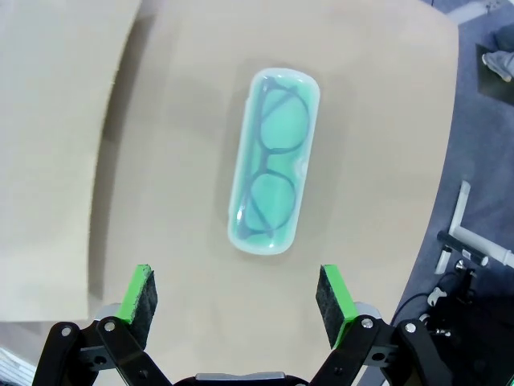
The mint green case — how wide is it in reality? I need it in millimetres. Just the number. 61
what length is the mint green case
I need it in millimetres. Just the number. 164
